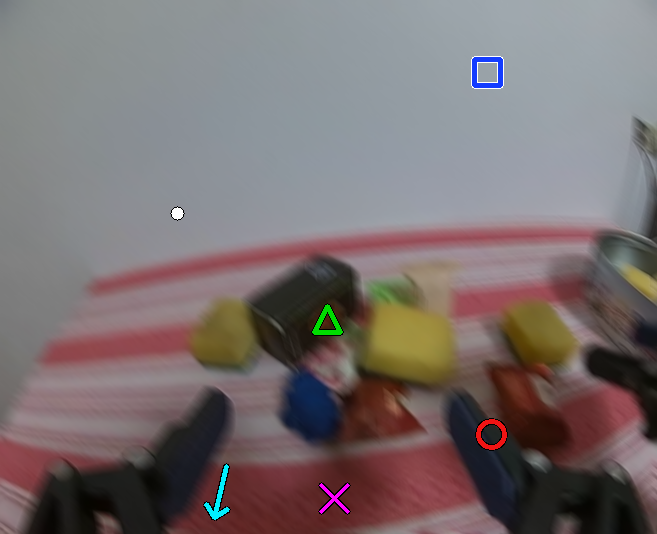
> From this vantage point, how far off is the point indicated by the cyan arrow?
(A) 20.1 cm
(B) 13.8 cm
B
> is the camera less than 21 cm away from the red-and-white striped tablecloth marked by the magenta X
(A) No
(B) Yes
B
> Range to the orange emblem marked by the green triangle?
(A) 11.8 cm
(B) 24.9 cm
B
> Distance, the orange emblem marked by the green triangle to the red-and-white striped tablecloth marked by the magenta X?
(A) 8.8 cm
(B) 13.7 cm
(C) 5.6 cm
B
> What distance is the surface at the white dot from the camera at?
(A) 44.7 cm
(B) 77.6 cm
A
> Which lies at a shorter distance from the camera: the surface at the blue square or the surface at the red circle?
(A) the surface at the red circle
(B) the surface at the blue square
A
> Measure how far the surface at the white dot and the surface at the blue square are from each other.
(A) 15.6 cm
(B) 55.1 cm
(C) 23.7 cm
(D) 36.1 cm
B
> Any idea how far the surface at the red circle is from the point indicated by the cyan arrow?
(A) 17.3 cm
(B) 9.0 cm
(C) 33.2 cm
A
